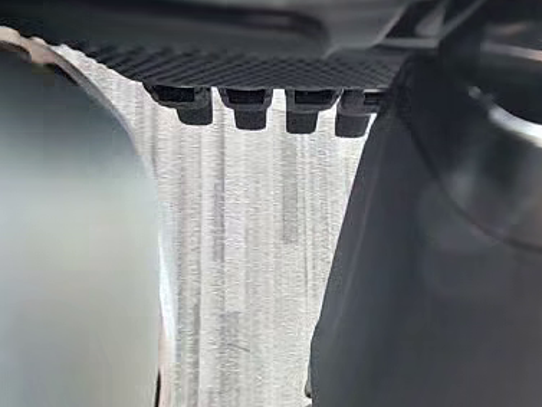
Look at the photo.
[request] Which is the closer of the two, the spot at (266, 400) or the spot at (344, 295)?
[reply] the spot at (344, 295)
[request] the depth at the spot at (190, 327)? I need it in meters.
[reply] 0.598 m
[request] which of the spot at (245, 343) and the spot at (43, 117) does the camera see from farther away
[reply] the spot at (245, 343)
